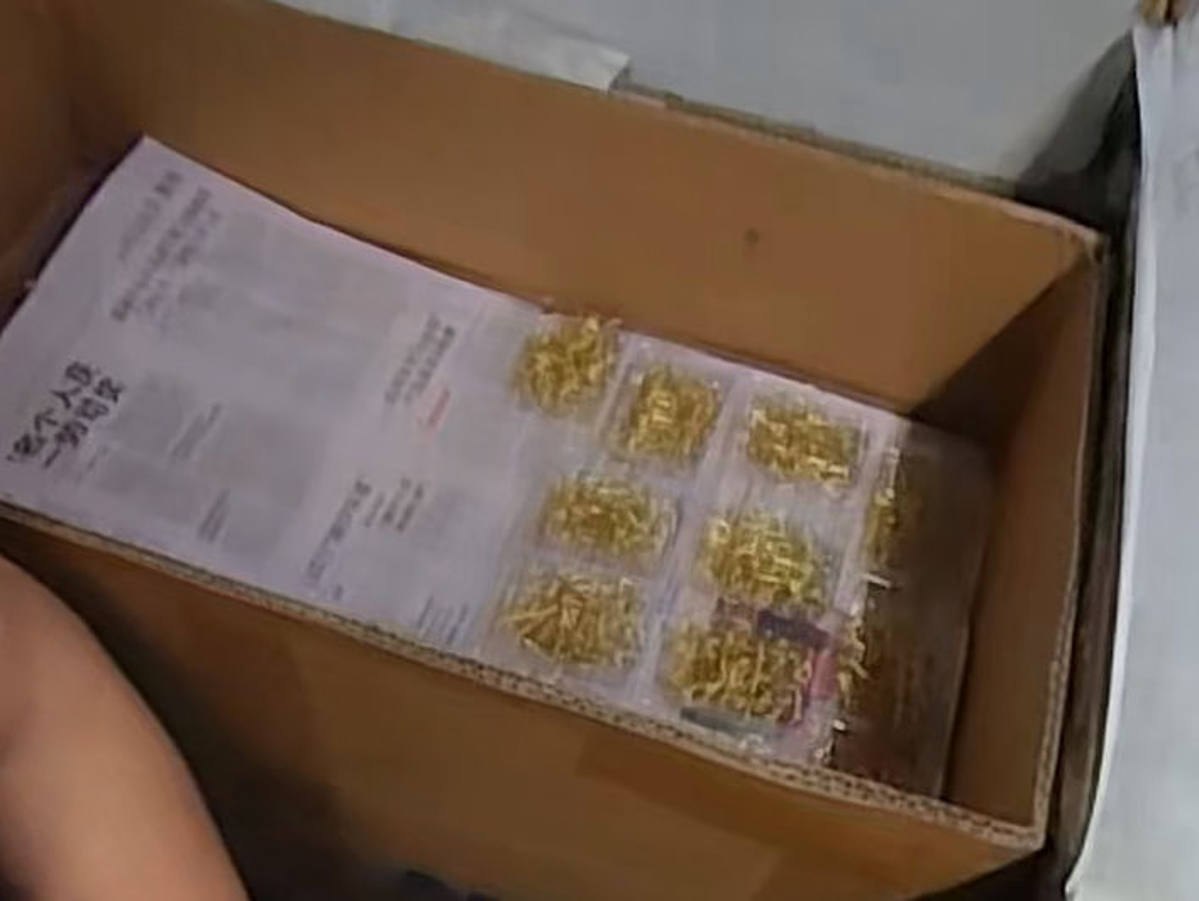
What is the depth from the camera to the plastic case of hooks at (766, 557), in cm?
64.0
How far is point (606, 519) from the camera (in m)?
0.645
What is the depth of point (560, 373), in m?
0.713
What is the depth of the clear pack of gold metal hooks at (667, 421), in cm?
69.5
